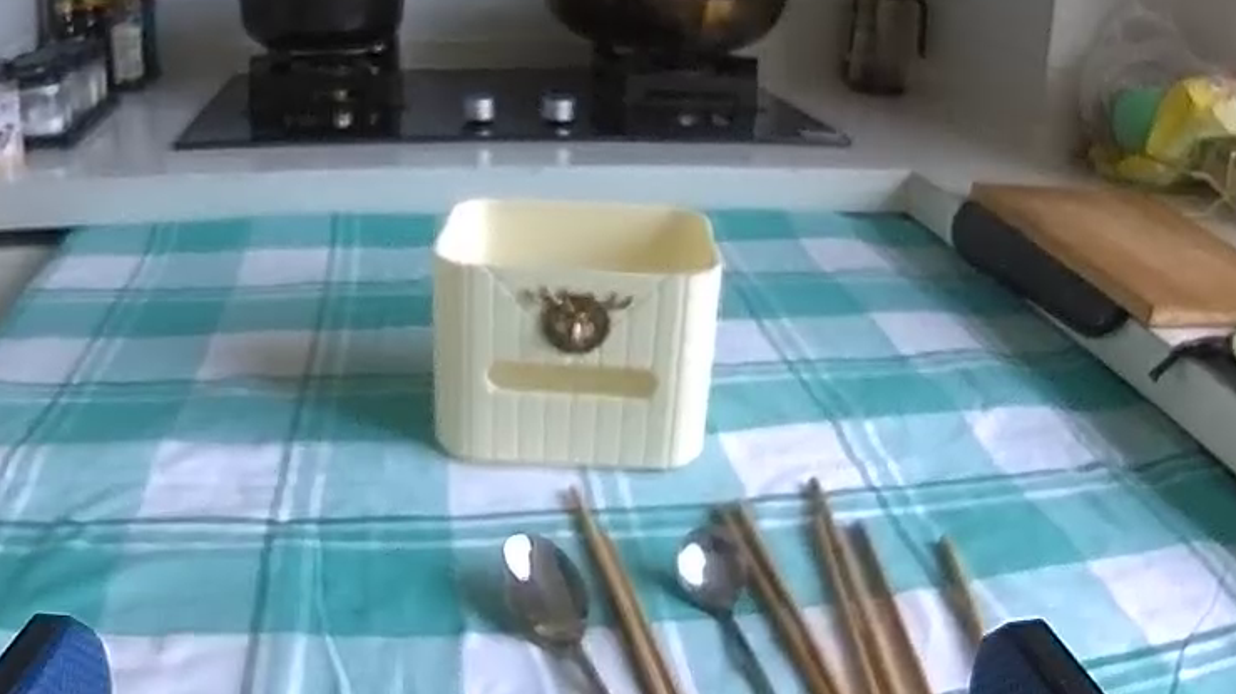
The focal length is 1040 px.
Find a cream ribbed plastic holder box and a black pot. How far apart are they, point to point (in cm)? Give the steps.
Cream ribbed plastic holder box: at (574, 316), depth ≈ 56.9 cm
Black pot: at (295, 7), depth ≈ 114.4 cm
Gap in the image plane ≈ 47.7 cm
Depth gap = 114.4 − 56.9 = 57.5 cm
Total distance = √(gap in the image plane² + depth gap²) = √(47.7² + 57.5²) = 74.7 cm
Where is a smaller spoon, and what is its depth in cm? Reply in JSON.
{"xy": [704, 572], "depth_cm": 49.6}
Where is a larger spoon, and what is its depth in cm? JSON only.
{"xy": [546, 596], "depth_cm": 47.4}
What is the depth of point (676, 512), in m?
0.569
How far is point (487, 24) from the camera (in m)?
1.502
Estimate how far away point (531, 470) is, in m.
0.606
